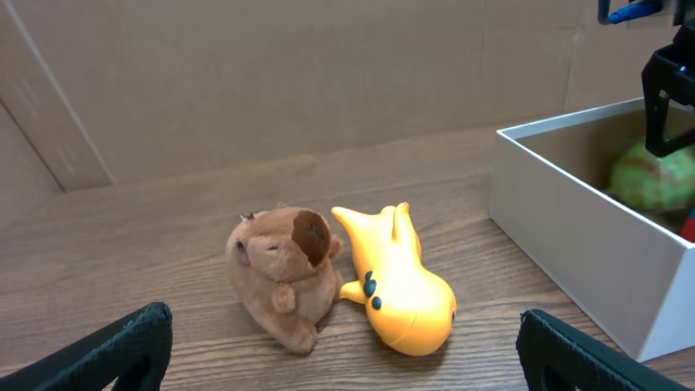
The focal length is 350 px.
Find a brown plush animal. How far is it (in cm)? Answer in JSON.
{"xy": [283, 248], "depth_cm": 24.5}
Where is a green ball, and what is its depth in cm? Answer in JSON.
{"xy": [653, 180], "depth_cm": 31.1}
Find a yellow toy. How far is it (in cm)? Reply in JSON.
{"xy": [404, 293], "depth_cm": 23.8}
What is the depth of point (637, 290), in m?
0.22
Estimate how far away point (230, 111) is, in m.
0.57
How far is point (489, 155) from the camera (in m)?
0.51
